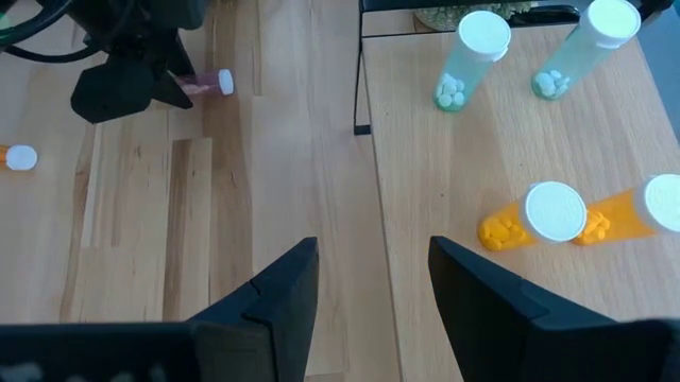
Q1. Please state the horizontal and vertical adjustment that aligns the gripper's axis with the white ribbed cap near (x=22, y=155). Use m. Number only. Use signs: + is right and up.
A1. [-0.350, -0.035]

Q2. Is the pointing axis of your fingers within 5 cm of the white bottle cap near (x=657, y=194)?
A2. no

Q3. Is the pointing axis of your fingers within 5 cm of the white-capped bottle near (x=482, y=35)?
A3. no

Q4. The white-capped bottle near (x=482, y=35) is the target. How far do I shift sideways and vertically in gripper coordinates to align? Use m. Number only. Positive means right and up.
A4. [0.057, 0.069]

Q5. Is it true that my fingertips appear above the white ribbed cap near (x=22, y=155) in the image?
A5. no

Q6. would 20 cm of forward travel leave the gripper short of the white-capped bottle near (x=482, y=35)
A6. no

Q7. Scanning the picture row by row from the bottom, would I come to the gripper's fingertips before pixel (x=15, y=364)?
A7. no

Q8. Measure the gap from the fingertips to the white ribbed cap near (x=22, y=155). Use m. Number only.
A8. 0.432

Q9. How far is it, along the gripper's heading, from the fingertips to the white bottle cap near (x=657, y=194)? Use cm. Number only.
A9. 4.2

